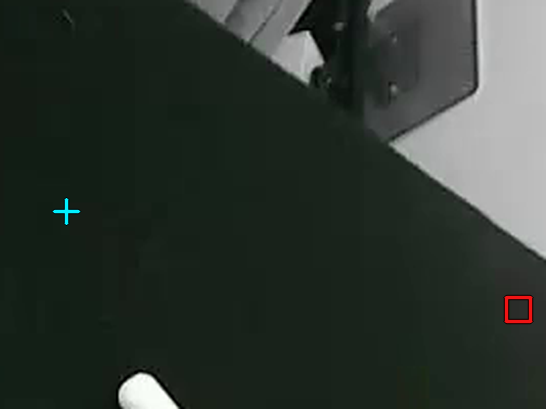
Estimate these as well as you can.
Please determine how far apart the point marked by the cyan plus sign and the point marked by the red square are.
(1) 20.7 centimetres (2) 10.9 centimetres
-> 1
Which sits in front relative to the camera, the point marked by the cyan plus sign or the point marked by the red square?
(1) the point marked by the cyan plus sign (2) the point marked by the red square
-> 1
